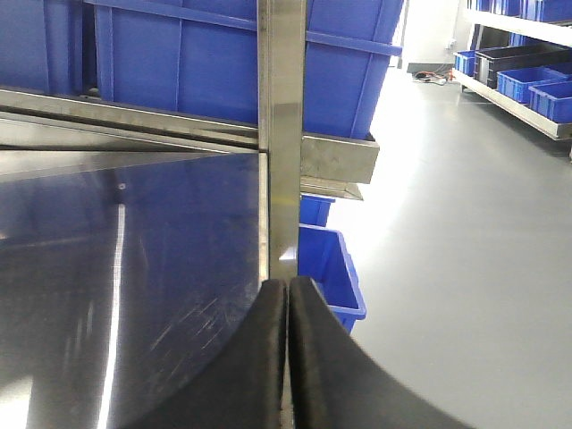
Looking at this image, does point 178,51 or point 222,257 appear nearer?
point 222,257

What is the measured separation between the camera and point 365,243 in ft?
6.223

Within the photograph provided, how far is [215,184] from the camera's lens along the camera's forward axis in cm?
55.2

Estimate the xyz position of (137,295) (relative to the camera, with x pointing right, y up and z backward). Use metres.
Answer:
(-0.118, -0.076, -0.355)

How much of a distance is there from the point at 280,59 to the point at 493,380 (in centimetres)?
113.7

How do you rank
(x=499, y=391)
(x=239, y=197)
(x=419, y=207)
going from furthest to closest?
(x=419, y=207) → (x=499, y=391) → (x=239, y=197)

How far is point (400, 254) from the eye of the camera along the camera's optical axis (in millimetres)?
1829

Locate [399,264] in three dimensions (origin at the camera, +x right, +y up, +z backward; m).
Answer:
(0.459, -0.254, -1.769)

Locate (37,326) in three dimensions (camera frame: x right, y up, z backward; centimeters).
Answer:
(-17.7, -9.1, -32.0)

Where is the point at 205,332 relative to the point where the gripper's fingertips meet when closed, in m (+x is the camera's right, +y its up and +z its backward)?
(-0.057, -0.065, -0.200)

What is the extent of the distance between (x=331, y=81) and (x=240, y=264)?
409 mm

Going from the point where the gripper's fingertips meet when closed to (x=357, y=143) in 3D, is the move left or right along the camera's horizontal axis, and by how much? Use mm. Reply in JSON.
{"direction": "right", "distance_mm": 117}

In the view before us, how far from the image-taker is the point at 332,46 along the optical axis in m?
0.677

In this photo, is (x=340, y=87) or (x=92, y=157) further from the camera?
(x=340, y=87)

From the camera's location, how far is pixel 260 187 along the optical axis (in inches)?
21.44

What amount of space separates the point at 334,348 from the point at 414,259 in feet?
5.920

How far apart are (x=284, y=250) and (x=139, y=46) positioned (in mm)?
381

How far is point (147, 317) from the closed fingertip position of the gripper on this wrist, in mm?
243

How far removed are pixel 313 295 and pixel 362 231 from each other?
1910 mm

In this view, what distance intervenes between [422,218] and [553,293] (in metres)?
0.639

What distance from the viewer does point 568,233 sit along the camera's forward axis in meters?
2.029

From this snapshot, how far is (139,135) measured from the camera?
665 mm

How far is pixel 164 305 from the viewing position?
0.345 m

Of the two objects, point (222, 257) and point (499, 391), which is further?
point (499, 391)

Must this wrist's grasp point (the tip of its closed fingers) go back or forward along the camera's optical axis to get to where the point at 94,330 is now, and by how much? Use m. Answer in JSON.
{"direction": "forward", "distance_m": 0.199}

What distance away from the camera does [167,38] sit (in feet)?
2.196

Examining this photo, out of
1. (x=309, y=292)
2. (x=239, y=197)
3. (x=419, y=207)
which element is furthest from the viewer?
(x=419, y=207)
